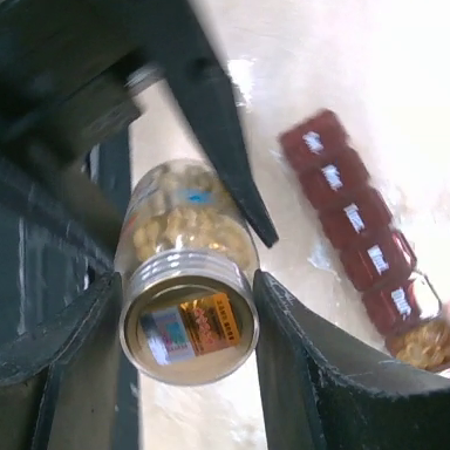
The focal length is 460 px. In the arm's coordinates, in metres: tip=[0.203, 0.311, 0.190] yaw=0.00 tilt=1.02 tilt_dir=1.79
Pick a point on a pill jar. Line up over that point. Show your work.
Pill jar: pixel (186, 257)
Going straight down, the gripper lands at: (190, 281)
Gap right in the image ≈ 0.006 m
Gap up in the image ≈ 0.007 m
Image right, in the arm's axes = (cos(yaw), sin(yaw)) = (cos(0.00), sin(0.00)) = (1.000, 0.000)
Image up, in the arm's axes = (-sin(yaw), cos(yaw)) = (0.000, 1.000)
Move = gap right × image right + gap up × image up = 0.006 × (1.000, 0.000) + 0.007 × (0.000, 1.000) = (0.006, 0.007) m
Target = tip + move = (0.203, 0.311) + (0.006, 0.007) = (0.209, 0.318) m
Distance to move = √(0.006² + 0.007²) = 0.009 m
Already lined up (within 0.02 m)? 0.009 < 0.02, so yes
